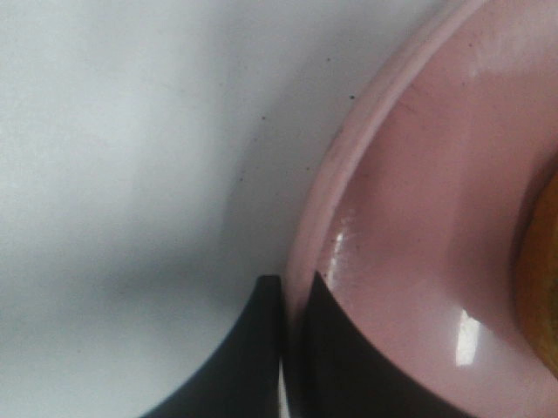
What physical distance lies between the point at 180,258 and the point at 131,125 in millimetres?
38

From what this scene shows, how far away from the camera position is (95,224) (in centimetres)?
11.0

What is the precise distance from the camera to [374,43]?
123 mm

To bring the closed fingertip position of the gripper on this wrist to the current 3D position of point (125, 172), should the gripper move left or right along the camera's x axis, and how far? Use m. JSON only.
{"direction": "left", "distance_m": 0.039}

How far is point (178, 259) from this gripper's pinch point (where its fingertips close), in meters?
0.031

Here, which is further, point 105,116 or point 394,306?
point 394,306

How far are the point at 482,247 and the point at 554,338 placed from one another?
0.107 ft

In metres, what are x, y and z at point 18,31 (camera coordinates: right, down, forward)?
(-0.057, -0.035, 0.096)

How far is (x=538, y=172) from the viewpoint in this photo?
5.28 inches

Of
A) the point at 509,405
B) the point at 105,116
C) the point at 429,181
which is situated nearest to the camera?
the point at 105,116

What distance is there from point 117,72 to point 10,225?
1.74 inches

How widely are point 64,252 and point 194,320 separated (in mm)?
40

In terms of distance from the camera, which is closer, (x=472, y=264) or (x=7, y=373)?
(x=7, y=373)

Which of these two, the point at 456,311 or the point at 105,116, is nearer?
the point at 105,116

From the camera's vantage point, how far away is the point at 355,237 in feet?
0.401

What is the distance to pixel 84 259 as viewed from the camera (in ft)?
0.366

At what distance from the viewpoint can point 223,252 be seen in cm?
12.3

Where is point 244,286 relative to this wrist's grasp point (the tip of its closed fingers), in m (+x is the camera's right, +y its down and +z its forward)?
(-0.010, -0.004, 0.007)

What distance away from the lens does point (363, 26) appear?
0.396 feet

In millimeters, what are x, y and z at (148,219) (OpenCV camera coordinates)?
(-34, 7, 114)

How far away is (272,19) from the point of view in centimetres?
11.3

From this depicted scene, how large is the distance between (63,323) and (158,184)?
0.143 ft

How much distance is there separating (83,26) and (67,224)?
4.7cm

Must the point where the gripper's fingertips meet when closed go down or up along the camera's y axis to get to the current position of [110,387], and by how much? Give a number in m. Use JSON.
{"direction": "down", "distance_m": 0.023}

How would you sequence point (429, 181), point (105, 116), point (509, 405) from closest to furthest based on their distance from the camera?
point (105, 116) → point (429, 181) → point (509, 405)

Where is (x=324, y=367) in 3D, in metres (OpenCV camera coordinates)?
(0.008, 0.030, 0.075)

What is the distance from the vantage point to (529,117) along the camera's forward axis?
0.130 m
